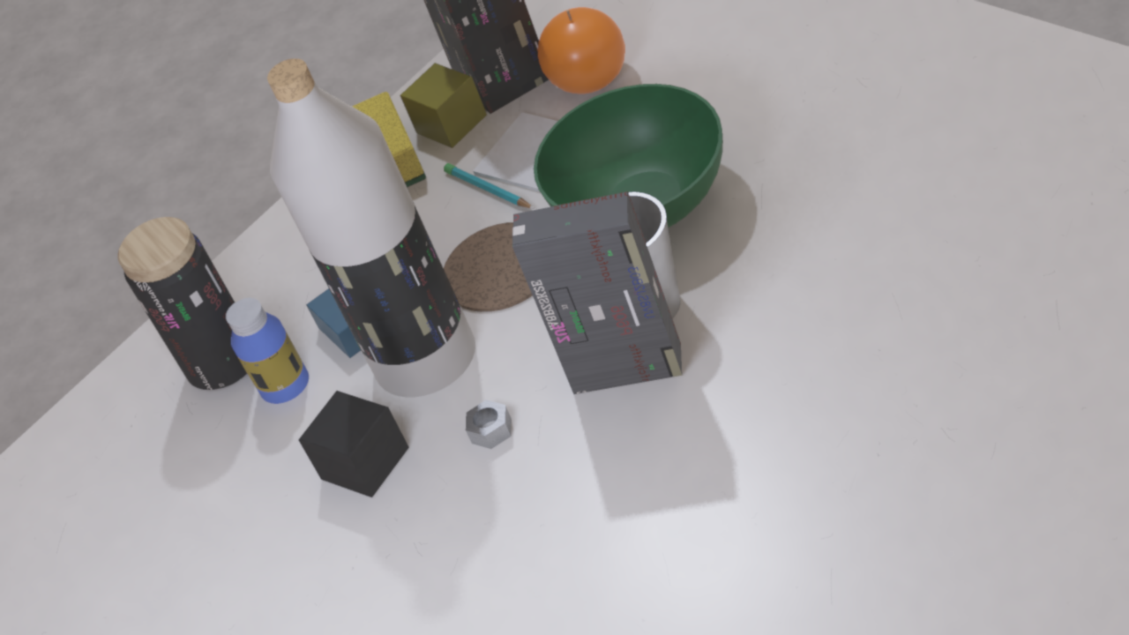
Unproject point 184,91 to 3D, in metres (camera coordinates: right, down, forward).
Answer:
(-0.608, -0.362, 3.249)

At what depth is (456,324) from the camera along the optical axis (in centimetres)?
162.0

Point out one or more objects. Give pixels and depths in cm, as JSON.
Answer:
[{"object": "coaster", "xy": [487, 271], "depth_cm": 171.0}, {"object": "block", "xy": [354, 444], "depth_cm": 154.7}]

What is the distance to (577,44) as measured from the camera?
5.861ft

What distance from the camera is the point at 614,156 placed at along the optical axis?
68.89 inches

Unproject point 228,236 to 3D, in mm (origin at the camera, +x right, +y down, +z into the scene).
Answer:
(-493, -118, 2972)

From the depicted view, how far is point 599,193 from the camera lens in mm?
1735

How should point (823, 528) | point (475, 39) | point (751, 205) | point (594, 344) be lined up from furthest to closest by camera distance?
point (475, 39) > point (751, 205) > point (594, 344) > point (823, 528)

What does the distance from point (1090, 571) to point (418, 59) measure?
1956 millimetres

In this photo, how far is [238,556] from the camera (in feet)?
5.16

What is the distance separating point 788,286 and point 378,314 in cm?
32.5

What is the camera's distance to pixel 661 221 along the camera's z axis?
61.36 inches

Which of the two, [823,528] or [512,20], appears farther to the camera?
[512,20]

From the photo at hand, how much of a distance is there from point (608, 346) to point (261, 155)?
1.63m

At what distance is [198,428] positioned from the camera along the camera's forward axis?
5.520ft

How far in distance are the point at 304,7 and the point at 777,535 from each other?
81.34 inches

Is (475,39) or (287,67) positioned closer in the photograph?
(287,67)

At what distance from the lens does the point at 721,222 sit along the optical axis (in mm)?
1679
